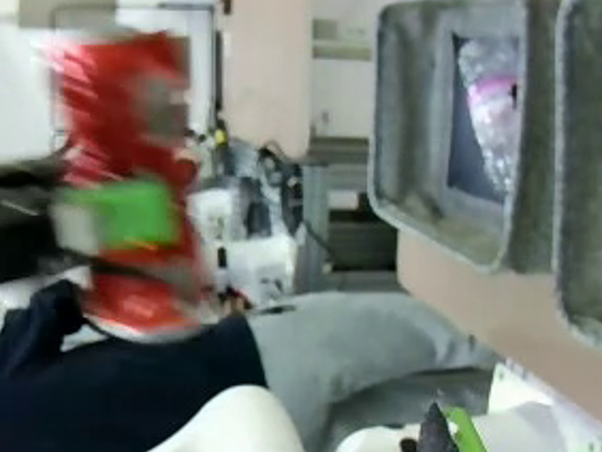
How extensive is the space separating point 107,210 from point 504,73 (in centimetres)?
47.1

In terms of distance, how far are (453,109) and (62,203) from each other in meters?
0.593

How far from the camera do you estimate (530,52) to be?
0.546 meters

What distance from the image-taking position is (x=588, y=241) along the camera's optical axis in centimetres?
49.8

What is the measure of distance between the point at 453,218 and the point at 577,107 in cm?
33.1

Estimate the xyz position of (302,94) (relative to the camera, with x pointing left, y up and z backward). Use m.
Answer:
(-0.007, 0.295, -1.758)

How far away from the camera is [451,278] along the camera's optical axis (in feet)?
2.715

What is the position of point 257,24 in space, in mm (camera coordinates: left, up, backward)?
(110, 554, -2108)

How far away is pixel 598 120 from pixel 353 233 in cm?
158.8

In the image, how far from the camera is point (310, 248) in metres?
1.795

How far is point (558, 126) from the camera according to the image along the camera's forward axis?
1.581 ft

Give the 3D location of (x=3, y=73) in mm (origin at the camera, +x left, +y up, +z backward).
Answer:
(2269, 1197, -5662)

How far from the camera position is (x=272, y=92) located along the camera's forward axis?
1981mm

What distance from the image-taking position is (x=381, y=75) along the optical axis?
0.811 m

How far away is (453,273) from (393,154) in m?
0.142

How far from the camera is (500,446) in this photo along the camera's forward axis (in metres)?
0.832

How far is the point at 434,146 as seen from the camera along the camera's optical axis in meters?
0.838
